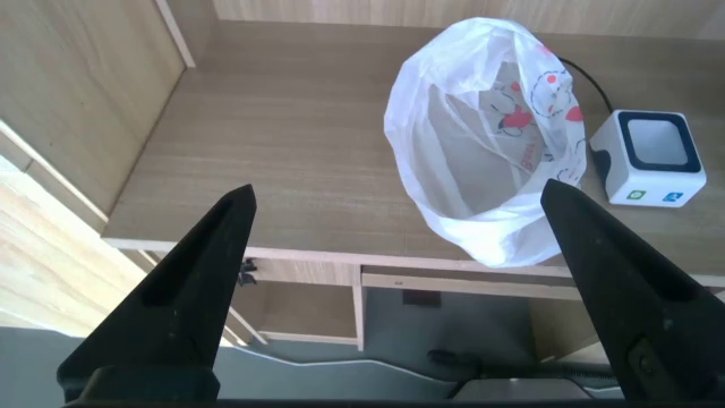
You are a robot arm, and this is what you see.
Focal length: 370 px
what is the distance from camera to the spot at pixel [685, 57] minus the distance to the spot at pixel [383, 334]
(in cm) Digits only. -43.5
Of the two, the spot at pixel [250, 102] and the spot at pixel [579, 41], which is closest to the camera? spot at pixel [250, 102]
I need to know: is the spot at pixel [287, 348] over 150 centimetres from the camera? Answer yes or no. No.
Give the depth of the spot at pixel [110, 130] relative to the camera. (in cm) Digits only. 45.6
